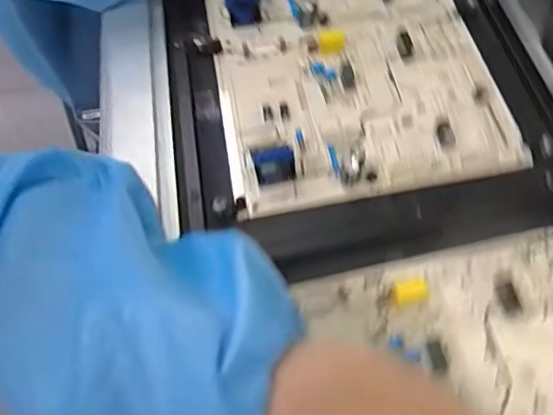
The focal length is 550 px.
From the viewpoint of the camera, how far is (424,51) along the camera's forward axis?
1.322 feet

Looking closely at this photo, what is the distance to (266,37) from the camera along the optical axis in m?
0.416

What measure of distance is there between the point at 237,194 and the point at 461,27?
0.224 m

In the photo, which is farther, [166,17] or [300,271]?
[166,17]

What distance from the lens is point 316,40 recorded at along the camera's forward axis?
0.409m

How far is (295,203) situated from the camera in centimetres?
35.7

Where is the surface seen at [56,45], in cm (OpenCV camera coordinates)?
(-24.8, -18.7, 62.6)

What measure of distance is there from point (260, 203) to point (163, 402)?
15.7 cm

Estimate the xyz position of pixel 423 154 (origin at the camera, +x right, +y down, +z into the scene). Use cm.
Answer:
(10.2, -3.7, 36.6)

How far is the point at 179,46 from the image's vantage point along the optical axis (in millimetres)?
407

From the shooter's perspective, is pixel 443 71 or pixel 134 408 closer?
pixel 134 408

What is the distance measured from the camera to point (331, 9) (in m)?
0.432

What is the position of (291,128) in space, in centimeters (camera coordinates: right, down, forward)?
(1.2, -5.6, 37.9)

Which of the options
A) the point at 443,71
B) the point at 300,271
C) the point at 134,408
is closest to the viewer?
the point at 134,408

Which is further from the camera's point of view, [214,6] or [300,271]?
[214,6]

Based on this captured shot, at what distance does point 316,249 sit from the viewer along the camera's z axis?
0.336 metres

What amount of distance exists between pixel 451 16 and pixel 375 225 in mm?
193

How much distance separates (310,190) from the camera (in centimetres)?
36.0

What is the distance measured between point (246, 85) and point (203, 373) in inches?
9.37

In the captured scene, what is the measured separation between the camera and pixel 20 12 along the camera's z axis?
60.3 centimetres

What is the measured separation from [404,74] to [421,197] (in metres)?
0.102

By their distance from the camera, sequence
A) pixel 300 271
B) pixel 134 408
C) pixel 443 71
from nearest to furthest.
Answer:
1. pixel 134 408
2. pixel 300 271
3. pixel 443 71

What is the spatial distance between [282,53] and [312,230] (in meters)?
0.149
